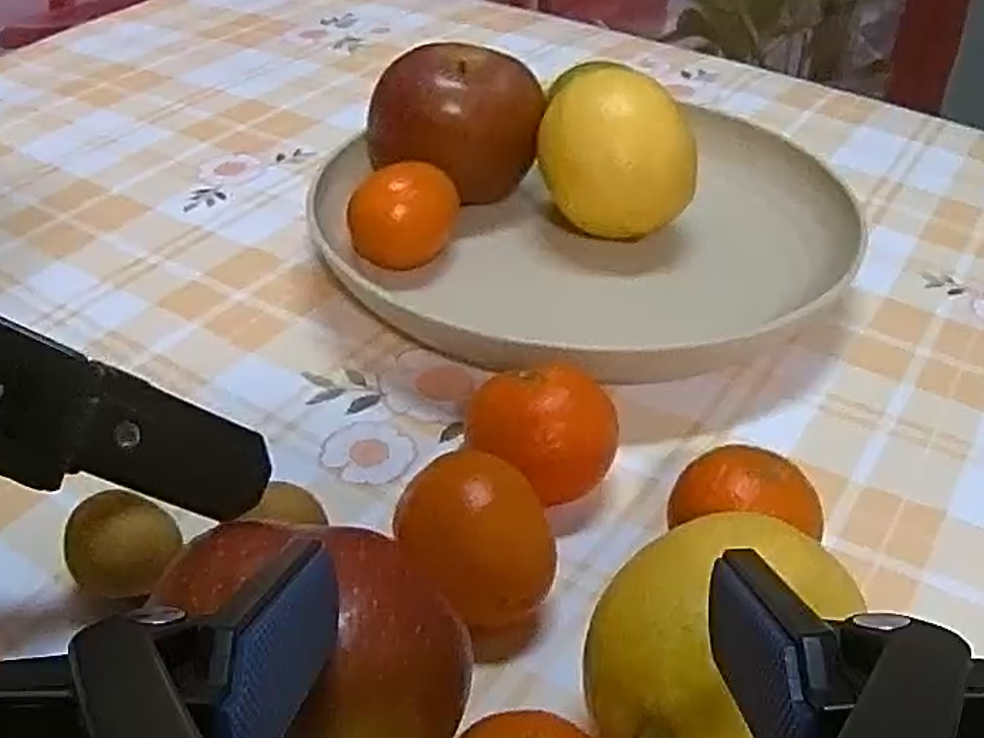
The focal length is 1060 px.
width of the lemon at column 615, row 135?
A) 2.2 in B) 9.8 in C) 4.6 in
A)
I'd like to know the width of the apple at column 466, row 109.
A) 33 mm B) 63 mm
B)
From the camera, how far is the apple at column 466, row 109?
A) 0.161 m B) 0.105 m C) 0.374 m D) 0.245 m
C)
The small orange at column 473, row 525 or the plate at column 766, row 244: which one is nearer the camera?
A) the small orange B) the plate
A)
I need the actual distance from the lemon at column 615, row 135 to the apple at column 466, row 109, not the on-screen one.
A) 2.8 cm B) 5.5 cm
B)
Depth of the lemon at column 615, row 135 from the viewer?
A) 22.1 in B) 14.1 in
B)
